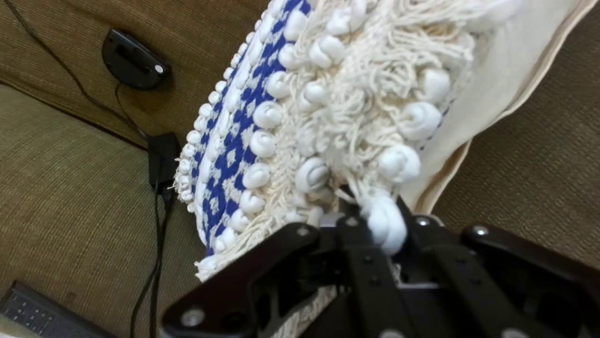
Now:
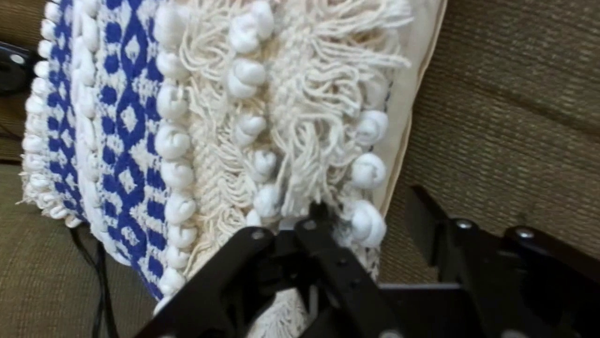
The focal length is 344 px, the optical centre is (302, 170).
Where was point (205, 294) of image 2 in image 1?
on the gripper
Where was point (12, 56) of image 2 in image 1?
[156, 66]
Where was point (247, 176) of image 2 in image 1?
hidden
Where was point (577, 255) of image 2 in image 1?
on the gripper
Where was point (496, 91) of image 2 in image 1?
hidden
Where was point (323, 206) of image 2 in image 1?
moved
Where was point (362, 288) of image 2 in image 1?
on the gripper
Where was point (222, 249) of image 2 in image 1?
on the gripper
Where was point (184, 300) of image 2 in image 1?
on the gripper
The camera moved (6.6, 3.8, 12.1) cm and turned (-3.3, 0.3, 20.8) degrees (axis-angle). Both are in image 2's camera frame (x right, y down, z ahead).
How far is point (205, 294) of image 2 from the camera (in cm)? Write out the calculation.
Same point in image 1: it moves with the camera, so can't triangulate
Estimated depth ≈ 9.0 cm
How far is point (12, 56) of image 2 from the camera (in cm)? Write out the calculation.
Same point in image 1: (156, 66)
Lens distortion: small
With the camera's turn undone = (156, 66) rotated by (3.3, -0.3, -20.8) degrees = (120, 105)
Parallax in x = 120 − 12 = 108 px
Pixels from centre = 120 − 302 = -182 px
Depth = (focal length × move right − pixels from centre × move ahead) / parallax = (344 × 6.6 − (-182) × 12.1) / 108 = (2270.4 − (-2202.2)) / 108 = 4472.6 / 108 = 41.4 cm
